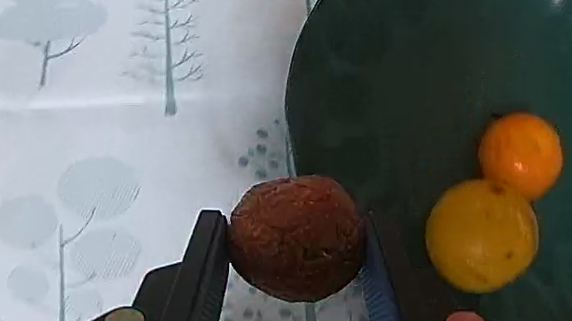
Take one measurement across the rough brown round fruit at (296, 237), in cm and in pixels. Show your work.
Actual size ≈ 3.0 cm
Edges: (296, 177), (296, 301)
Apparent size = 301 - 177 = 124 px
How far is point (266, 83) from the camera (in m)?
0.282
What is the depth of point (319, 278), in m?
0.112
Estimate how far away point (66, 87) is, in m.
0.272
